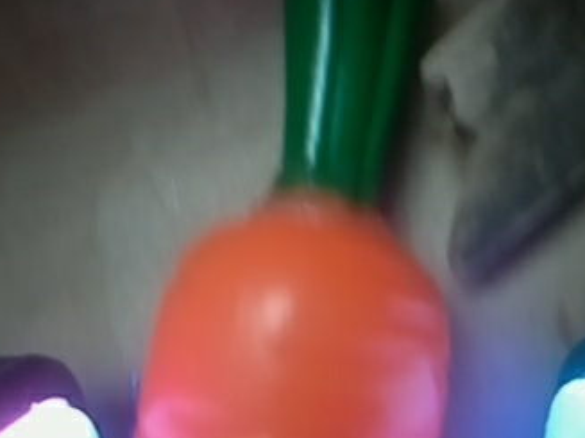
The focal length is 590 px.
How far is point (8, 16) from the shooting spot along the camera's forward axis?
0.08m

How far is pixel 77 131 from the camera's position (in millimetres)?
85

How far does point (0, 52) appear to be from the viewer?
0.08 meters

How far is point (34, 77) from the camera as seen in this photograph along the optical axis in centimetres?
8.3

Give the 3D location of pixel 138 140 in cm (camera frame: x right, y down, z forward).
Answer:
(-2.2, -1.1, 8.6)

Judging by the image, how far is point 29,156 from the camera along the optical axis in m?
0.09

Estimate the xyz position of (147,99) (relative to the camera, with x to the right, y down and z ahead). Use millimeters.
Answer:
(-21, -17, 85)

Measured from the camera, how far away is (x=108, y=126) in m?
0.09

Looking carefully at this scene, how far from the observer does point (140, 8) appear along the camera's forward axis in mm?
82

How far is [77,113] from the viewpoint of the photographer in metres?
0.09

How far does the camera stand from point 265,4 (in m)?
0.08
